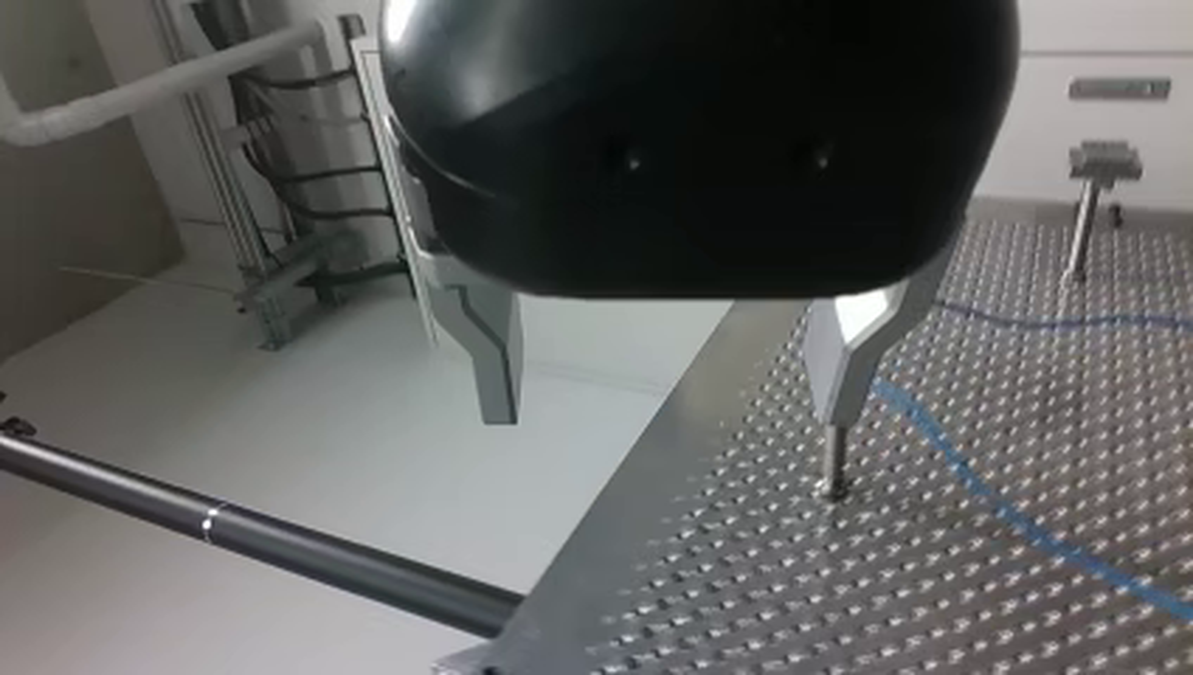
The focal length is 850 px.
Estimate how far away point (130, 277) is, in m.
2.484
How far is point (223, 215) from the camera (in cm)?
198.2
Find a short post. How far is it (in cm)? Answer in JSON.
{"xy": [834, 465], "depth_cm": 50.2}
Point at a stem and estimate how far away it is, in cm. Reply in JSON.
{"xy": [1107, 158], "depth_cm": 61.6}
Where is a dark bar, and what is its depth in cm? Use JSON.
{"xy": [282, 541], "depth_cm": 56.3}
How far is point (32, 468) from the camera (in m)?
0.666
